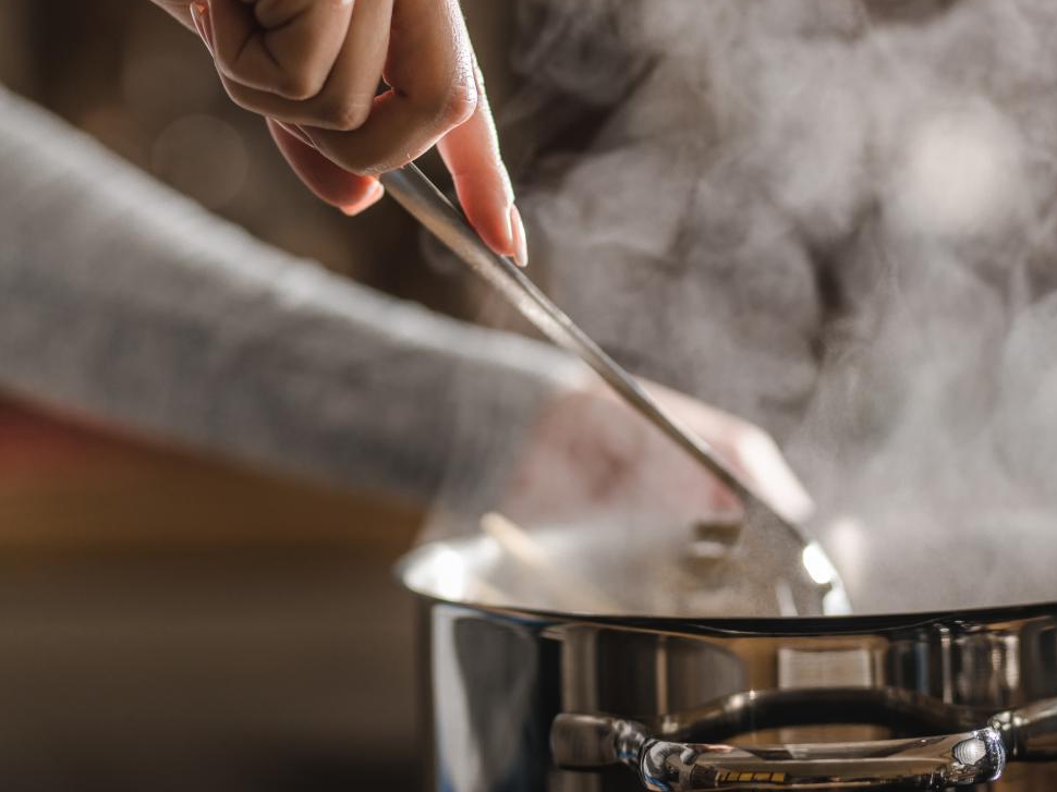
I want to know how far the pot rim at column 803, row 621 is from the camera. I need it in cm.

roughly 57.6 cm

